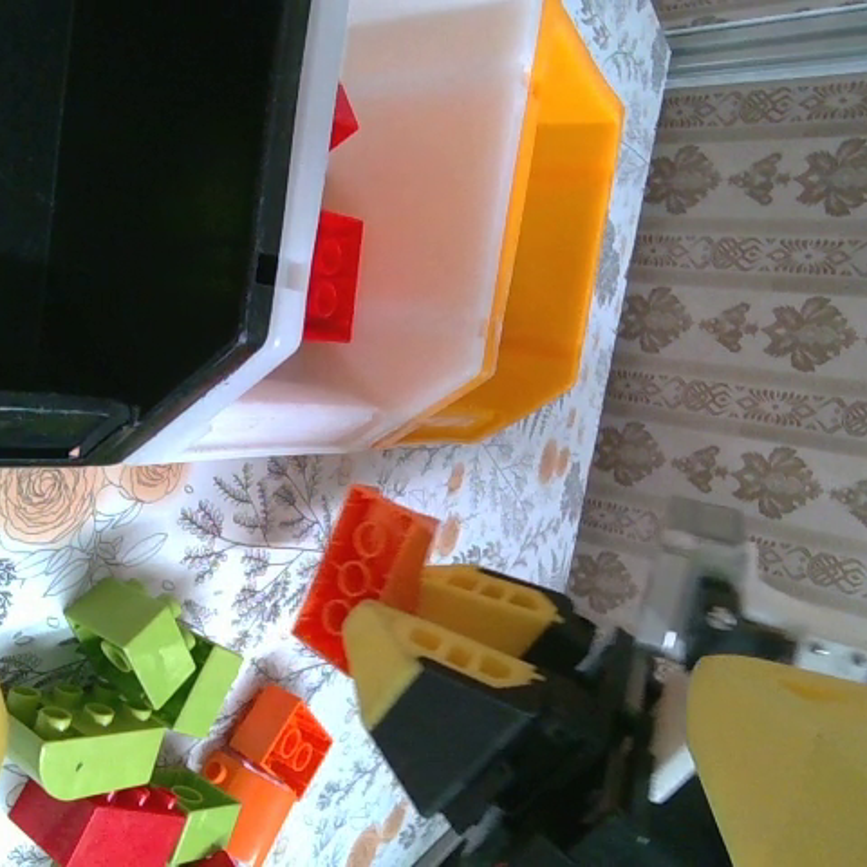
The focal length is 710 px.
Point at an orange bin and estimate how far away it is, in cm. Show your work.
Pixel: (571, 127)
Edges: (467, 441), (602, 77)
Size in the image = √((602 − 467)² + (441 − 77)²) = 388 px
True size ≈ 18.0 cm
Distance from the camera = focal length × true size / size in the image = 710 × 18.0 / 388 = 32.9 cm
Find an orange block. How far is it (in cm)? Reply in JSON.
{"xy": [279, 736], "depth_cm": 30.3}
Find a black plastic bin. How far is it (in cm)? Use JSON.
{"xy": [55, 279], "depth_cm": 19.5}
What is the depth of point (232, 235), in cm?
16.0
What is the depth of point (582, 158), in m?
0.344
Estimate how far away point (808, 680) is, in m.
0.082
